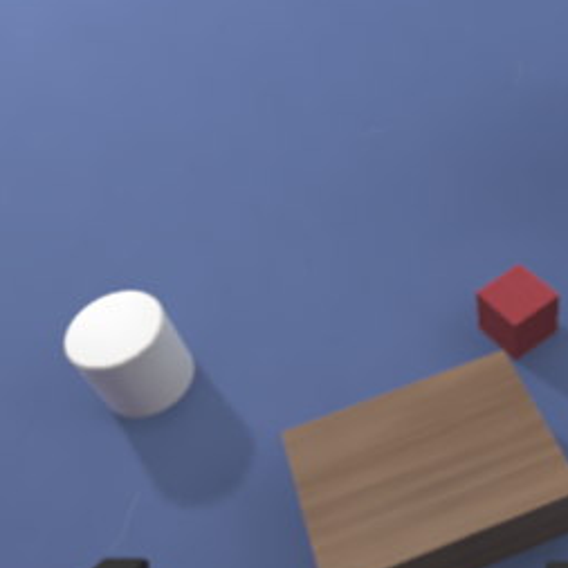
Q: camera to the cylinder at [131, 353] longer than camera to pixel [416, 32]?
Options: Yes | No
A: No
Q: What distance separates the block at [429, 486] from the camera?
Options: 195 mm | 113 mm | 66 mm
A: 195 mm
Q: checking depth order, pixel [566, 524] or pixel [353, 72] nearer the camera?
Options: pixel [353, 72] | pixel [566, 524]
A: pixel [566, 524]
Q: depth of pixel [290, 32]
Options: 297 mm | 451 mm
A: 451 mm
